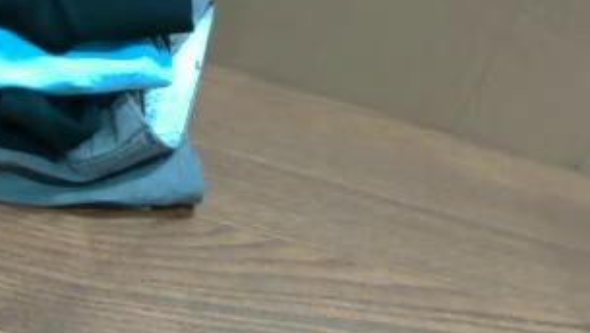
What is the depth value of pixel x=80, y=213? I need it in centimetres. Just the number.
36.5
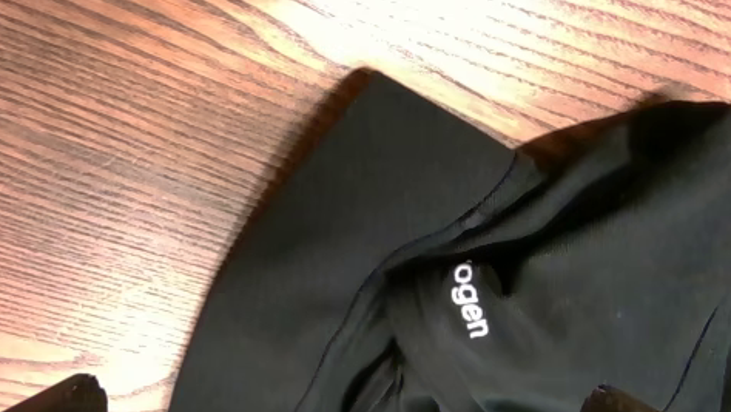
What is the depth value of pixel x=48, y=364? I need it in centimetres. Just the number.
20.4
